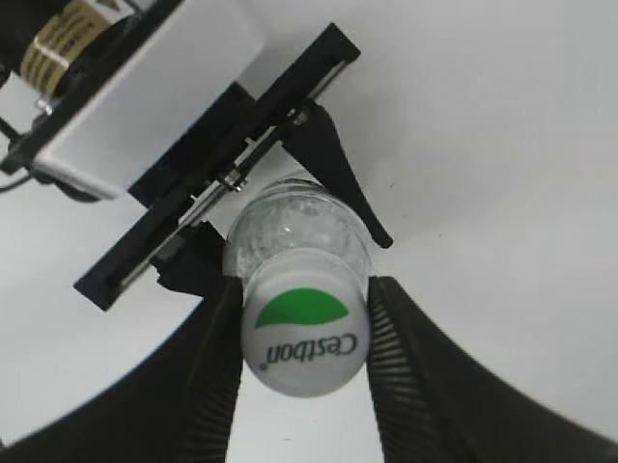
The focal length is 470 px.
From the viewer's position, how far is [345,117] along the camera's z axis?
27.3cm

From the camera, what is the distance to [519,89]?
272 millimetres

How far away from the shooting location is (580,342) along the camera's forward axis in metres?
0.289

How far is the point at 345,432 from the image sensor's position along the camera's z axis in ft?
0.969

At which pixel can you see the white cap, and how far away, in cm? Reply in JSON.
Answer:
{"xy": [304, 333], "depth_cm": 10.5}

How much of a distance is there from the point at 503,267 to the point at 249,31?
223 mm

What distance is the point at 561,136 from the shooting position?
27.6 cm

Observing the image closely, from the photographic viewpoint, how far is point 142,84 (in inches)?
4.63

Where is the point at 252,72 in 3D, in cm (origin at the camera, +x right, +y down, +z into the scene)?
(-3.3, -7.9, 26.7)

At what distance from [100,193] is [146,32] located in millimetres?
43

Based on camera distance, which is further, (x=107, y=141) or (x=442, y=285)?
(x=442, y=285)

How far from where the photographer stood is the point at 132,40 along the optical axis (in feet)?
0.381

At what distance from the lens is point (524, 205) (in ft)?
0.924

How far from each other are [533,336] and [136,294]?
240 mm

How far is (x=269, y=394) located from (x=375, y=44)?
21.7 centimetres

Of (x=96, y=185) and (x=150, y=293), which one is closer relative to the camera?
(x=96, y=185)

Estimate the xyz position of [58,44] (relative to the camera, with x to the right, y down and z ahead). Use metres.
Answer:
(-0.090, -0.060, 0.169)

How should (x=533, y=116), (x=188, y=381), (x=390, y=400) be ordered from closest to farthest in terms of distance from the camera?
(x=188, y=381) < (x=390, y=400) < (x=533, y=116)
